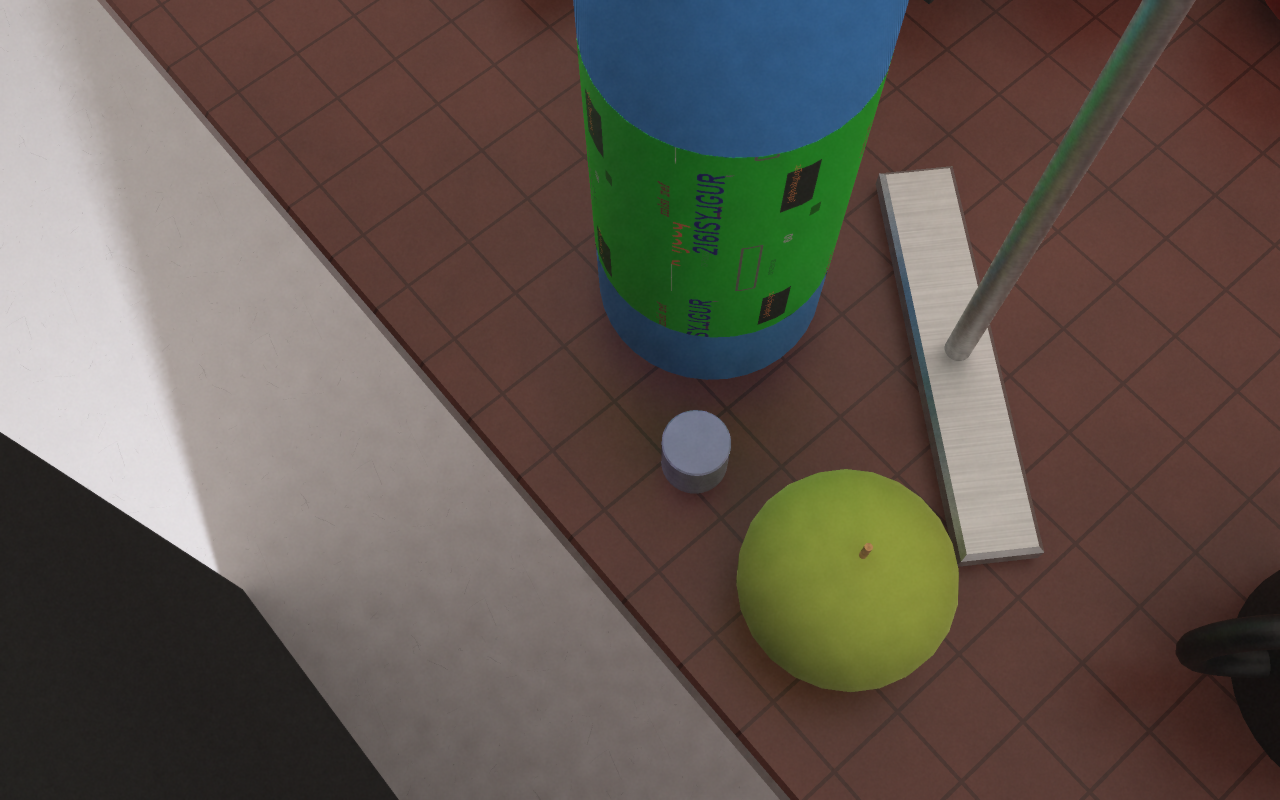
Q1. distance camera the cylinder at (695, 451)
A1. Estimated at 41.9 centimeters.

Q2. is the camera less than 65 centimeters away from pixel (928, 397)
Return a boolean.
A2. true

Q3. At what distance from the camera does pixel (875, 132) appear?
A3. Maybe 49.4 centimeters.

